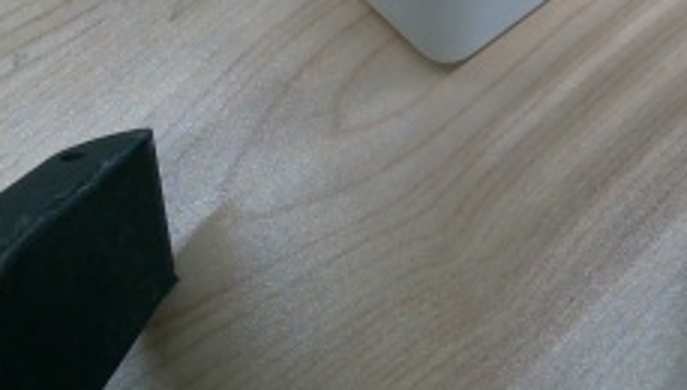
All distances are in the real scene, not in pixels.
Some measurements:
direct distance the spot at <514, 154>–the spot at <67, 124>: 8.1 centimetres.
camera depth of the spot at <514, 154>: 12.0 centimetres.
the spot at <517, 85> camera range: 12.4 centimetres.
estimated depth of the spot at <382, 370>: 11.0 centimetres.
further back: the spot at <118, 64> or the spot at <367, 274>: The spot at <118, 64>.
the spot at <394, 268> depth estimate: 11.5 centimetres.
